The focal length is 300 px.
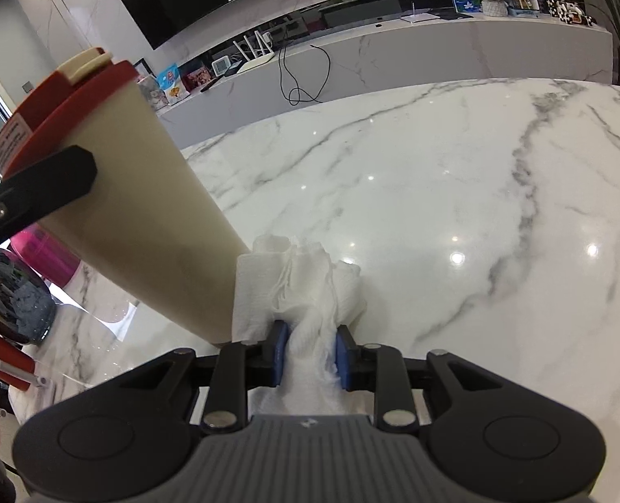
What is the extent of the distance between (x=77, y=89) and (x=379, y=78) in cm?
134.1

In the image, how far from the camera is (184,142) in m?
1.634

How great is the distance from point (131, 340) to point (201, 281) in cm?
16.2

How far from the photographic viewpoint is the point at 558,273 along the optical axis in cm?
13.6

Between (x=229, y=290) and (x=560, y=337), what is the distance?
183mm

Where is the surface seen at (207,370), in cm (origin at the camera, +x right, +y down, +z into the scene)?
(-3.1, 3.6, 8.4)

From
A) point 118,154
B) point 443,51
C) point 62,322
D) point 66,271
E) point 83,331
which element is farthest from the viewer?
point 443,51

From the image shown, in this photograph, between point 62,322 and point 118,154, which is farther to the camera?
point 62,322

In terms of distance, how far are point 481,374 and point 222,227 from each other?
13.5cm

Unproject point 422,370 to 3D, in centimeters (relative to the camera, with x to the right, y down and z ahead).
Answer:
(3.4, 3.5, 8.2)

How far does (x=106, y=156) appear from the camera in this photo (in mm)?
89

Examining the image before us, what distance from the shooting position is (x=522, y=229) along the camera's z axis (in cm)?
16.4

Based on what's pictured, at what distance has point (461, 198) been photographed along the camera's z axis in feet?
0.653

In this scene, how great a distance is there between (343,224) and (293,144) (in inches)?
6.32

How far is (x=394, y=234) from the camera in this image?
0.204m

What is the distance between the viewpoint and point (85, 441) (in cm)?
3.9

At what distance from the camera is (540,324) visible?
0.125 m

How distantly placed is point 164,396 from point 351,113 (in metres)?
0.354

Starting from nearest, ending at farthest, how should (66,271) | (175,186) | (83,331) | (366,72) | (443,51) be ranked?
(175,186) → (83,331) → (66,271) → (443,51) → (366,72)

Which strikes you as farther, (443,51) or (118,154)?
(443,51)

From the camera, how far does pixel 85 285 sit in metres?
0.355

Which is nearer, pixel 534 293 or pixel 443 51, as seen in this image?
pixel 534 293

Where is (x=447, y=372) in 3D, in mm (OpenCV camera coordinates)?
(37, 33, 73)
